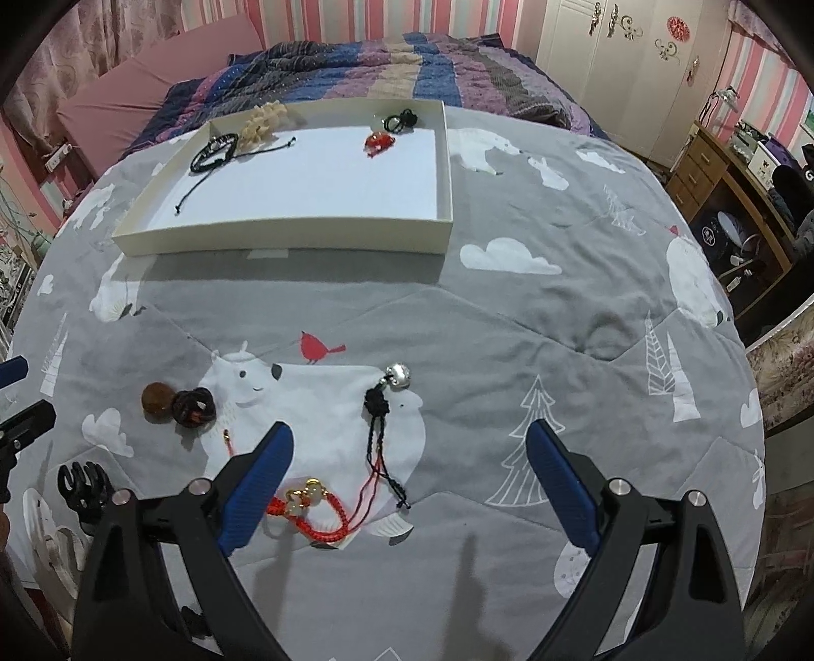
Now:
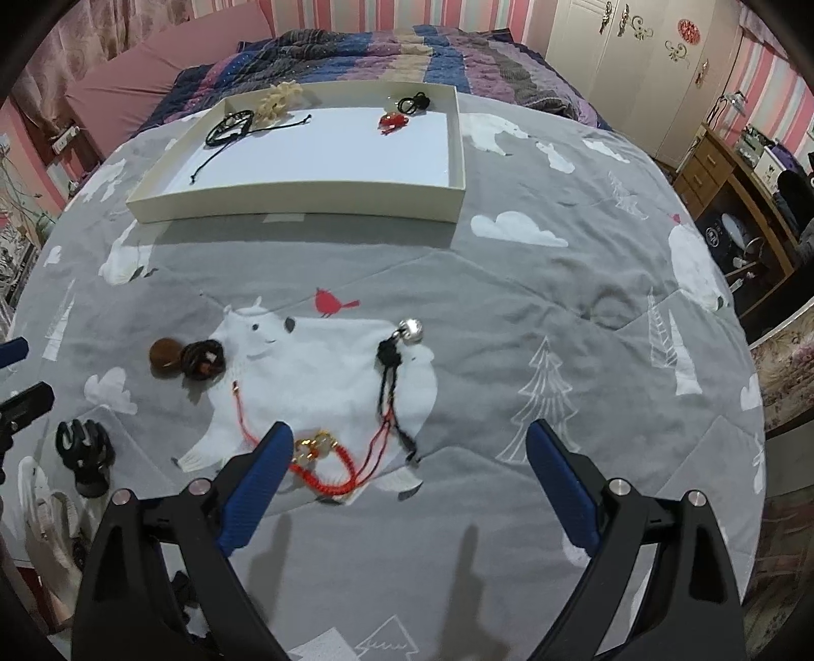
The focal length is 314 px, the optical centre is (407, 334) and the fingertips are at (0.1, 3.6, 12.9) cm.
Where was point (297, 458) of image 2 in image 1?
[290, 509]
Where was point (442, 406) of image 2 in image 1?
[432, 453]
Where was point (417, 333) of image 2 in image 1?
[404, 379]
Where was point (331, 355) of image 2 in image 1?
[319, 403]
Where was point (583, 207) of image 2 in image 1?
[577, 228]
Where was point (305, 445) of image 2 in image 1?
[297, 495]
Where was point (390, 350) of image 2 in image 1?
[378, 398]
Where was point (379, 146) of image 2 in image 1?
[365, 171]
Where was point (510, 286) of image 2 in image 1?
[500, 322]
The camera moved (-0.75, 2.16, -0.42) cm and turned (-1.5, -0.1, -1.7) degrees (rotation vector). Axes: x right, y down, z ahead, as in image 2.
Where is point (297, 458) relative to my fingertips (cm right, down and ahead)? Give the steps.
Same point in image 1: (290, 509)
Lens distortion: too large to triangulate
Depth by eye: about 15.1 cm
Right of the camera: about -5.9 cm
Down from the camera: about 6.7 cm
Offset = (right, down, depth) - fingertips = (-5.9, 6.7, 15.1) - (0.1, 3.6, 12.9) = (-6.0, 3.1, 2.2) cm
Would the fingertips close on that exact spot? no
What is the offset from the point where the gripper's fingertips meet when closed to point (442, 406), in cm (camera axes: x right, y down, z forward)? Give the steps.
Same point in image 1: (432, 453)
Lens distortion: too large to triangulate
Depth by eye: about 16.8 cm
Right of the camera: about 1.9 cm
Down from the camera: about 4.0 cm
Offset = (right, down, depth) - fingertips = (1.9, 4.0, 16.8) - (0.1, 3.6, 12.9) = (1.8, 0.4, 3.9) cm
Would the fingertips close on that exact spot? no
